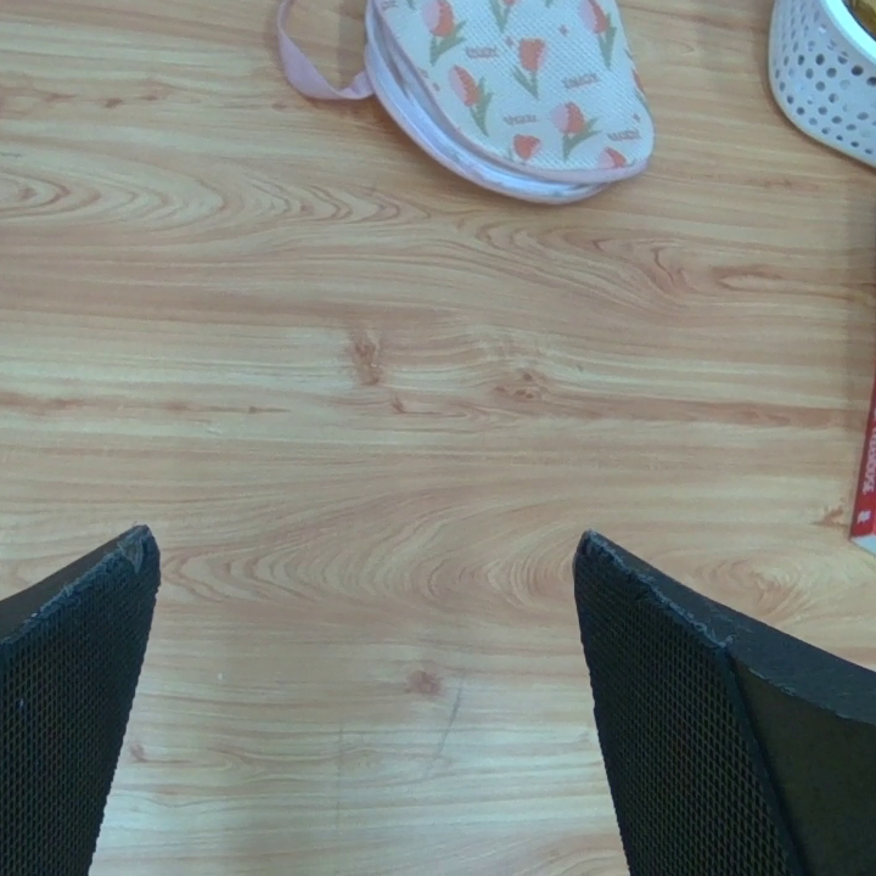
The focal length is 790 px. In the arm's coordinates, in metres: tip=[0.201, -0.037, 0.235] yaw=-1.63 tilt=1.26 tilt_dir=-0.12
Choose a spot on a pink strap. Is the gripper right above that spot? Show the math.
Pink strap: at (304, 77)
Where the gripper would land: (268, 672)
Gap right in the image ≈ -0.001 m
Gap up in the image ≈ 0.347 m
Image right, in the arm's axes = (cos(yaw), sin(yaw)) = (cos(-1.63), sin(-1.63)) = (-0.059, -0.998)
Image up, in the arm's axes = (-sin(yaw), cos(yaw)) = (0.998, -0.059)
Move = gap right × image right + gap up × image up = -0.001 × (-0.059, -0.998) + 0.347 × (0.998, -0.059) = (0.346, -0.019) m
Target = tip + move = (0.201, -0.037) + (0.346, -0.019) = (0.547, -0.056) m
Length of the move = √(0.346² + (-0.019)²) = 0.347 m
Lined up (within 0.02 m)? 0.347 ≥ 0.02, so no
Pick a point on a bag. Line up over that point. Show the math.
Bag: at (499, 77)
Where the gripper would land: (268, 672)
Gap right in the image ≈ 0.119 m
Gap up in the image ≈ 0.358 m
Image right, in the arm's axes = (cos(yaw), sin(yaw)) = (cos(-1.63), sin(-1.63)) = (-0.059, -0.998)
Image up, in the arm's axes = (-sin(yaw), cos(yaw)) = (0.998, -0.059)
Move = gap right × image right + gap up × image up = 0.119 × (-0.059, -0.998) + 0.358 × (0.998, -0.059) = (0.350, -0.140) m
Target = tip + move = (0.201, -0.037) + (0.350, -0.140) = (0.551, -0.177) m
Length of the move = √(0.350² + (-0.140)²) = 0.377 m
Lined up to begin with (within 0.02 m)? 0.377 ≥ 0.02, so no
